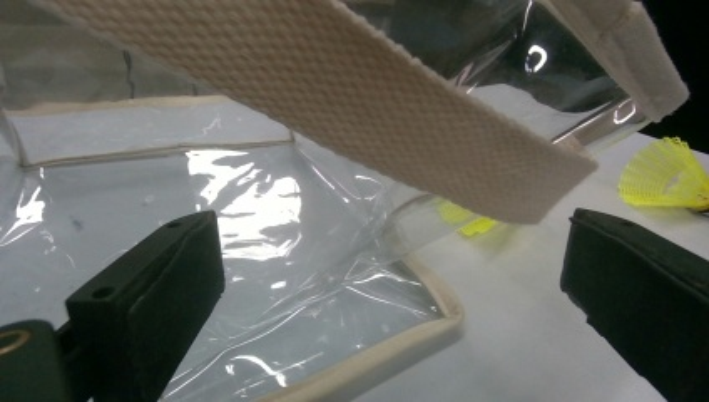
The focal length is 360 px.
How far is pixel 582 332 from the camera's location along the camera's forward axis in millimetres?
192

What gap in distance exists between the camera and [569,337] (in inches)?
7.41

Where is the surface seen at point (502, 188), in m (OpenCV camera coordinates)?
(0.034, -0.003, 0.084)

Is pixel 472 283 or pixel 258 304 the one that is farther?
pixel 472 283

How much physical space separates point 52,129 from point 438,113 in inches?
14.30

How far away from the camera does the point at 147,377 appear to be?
61 millimetres

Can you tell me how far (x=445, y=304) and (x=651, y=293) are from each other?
123mm

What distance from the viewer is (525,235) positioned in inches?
10.48

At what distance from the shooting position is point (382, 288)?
196 millimetres

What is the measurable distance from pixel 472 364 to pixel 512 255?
0.328 ft

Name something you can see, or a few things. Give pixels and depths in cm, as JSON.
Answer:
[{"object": "cream strap", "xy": [402, 108], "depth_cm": 6.3}]

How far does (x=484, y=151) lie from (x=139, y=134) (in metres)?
0.329

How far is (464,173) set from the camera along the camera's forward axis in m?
0.075

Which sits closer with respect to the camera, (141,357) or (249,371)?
(141,357)

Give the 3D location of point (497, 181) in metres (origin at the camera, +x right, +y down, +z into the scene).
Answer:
(0.032, -0.004, 0.081)

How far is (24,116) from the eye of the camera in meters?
0.317

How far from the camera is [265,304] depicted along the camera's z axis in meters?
0.176

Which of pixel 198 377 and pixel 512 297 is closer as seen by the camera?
pixel 198 377
